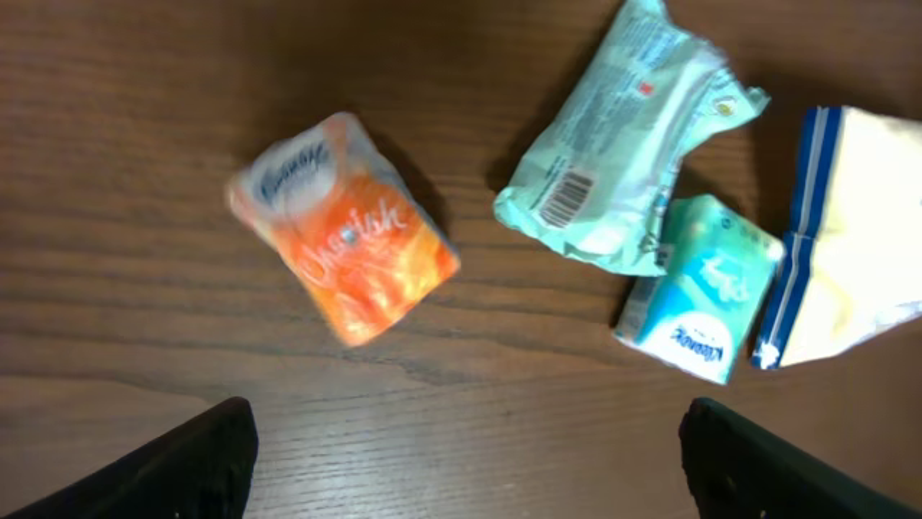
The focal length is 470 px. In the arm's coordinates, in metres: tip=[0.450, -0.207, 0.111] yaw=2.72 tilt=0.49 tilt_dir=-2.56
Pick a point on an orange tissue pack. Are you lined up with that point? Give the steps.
Orange tissue pack: pixel (346, 227)
Spot straight below the gripper: (392, 326)
Gap right in the picture ≈ -0.019 m
Gap up in the picture ≈ 0.041 m
Picture right, in the arm's axes = (cos(yaw), sin(yaw)) = (cos(2.72), sin(2.72)) = (-0.912, 0.409)
Picture up, in the arm's axes = (-sin(yaw), cos(yaw)) = (-0.409, -0.912)
Move = gap right * picture right + gap up * picture up = -0.019 * (-0.912, 0.409) + 0.041 * (-0.409, -0.912) = (0.001, -0.045) m
Target = tip + move = (0.450, -0.207) + (0.001, -0.045) = (0.451, -0.252) m
Length of the move = sqrt(0.001^2 + (-0.045)^2) = 0.045 m
Lined up (within 0.02 m)? 0.045 >= 0.02, so no
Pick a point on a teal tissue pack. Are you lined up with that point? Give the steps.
Teal tissue pack: pixel (700, 286)
Spot straight below the gripper: (392, 326)
Gap right in the picture ≈ 0.129 m
Gap up in the picture ≈ 0.017 m
Picture right, in the arm's axes = (cos(yaw), sin(yaw)) = (cos(2.72), sin(2.72)) = (-0.912, 0.409)
Picture up, in the arm's axes = (-sin(yaw), cos(yaw)) = (-0.409, -0.912)
Move = gap right * picture right + gap up * picture up = 0.129 * (-0.912, 0.409) + 0.017 * (-0.409, -0.912) = (-0.125, 0.037) m
Target = tip + move = (0.450, -0.207) + (-0.125, 0.037) = (0.325, -0.170) m
Length of the move = sqrt((-0.125)^2 + 0.037^2) = 0.130 m
Lined up (within 0.02 m)? 0.130 >= 0.02, so no
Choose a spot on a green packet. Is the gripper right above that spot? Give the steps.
Green packet: pixel (620, 137)
Spot straight below the gripper: (392, 326)
Gap right in the picture ≈ 0.085 m
Gap up in the picture ≈ 0.077 m
Picture right, in the arm's axes = (cos(yaw), sin(yaw)) = (cos(2.72), sin(2.72)) = (-0.912, 0.409)
Picture up, in the arm's axes = (-sin(yaw), cos(yaw)) = (-0.409, -0.912)
Move = gap right * picture right + gap up * picture up = 0.085 * (-0.912, 0.409) + 0.077 * (-0.409, -0.912) = (-0.109, -0.035) m
Target = tip + move = (0.450, -0.207) + (-0.109, -0.035) = (0.341, -0.242) m
Length of the move = sqrt((-0.109)^2 + (-0.035)^2) = 0.114 m
Lined up (within 0.02 m)? 0.114 >= 0.02, so no
